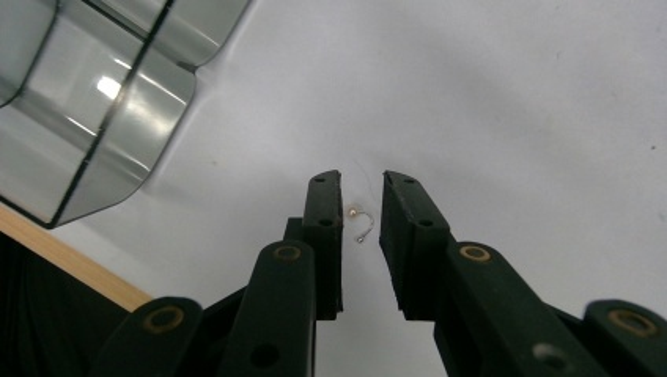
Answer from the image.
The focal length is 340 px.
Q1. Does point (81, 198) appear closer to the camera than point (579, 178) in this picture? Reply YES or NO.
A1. YES

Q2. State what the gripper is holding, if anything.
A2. Nothing visibly gripped

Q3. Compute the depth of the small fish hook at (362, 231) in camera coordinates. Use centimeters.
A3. 14.5cm

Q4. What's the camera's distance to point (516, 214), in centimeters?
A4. 14.2cm

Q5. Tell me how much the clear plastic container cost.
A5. The photo doesn't show its price, so I can't tell.

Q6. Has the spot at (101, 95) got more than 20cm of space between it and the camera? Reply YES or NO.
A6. NO

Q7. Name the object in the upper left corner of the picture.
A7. A see-through divided plastic container

